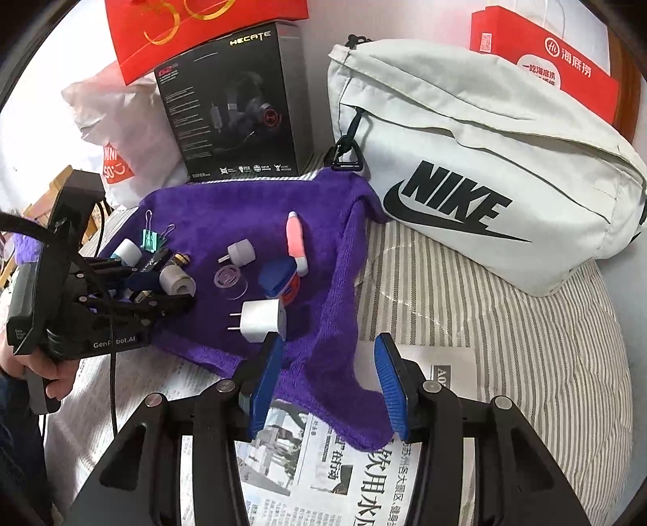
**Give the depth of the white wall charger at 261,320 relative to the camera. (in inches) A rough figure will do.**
7

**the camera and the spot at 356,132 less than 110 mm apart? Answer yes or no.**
no

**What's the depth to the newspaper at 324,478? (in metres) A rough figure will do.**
0.12

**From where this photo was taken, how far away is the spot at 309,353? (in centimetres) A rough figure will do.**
14

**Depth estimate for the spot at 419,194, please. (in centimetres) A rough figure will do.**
20

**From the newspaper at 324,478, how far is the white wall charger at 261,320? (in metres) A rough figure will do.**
0.12

